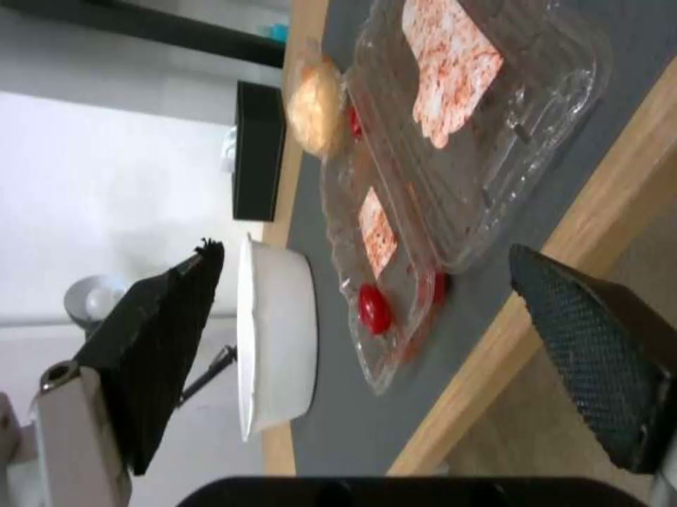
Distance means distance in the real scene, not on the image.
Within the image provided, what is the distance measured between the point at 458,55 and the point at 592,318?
0.168 meters

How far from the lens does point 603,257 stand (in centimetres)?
14.7

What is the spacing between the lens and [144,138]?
2.504 ft

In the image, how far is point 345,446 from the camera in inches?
15.48

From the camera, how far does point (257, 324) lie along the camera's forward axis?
0.419m

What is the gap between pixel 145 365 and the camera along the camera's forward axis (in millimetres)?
81

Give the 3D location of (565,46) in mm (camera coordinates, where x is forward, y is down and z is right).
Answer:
(154, -68, 102)

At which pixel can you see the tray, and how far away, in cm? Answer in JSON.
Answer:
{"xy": [452, 141], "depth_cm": 22.1}

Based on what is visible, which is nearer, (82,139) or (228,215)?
(82,139)

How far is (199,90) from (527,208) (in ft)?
2.790

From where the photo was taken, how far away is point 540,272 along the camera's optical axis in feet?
0.343

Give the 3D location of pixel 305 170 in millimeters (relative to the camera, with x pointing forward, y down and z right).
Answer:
(564, -96, -54)

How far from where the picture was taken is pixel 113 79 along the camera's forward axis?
29.90 inches

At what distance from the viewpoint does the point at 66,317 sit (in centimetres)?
97.4

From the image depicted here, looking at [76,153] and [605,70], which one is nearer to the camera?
[605,70]

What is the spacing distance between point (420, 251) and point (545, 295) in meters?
0.122

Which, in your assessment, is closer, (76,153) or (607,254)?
(607,254)

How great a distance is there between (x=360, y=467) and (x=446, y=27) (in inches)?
12.36
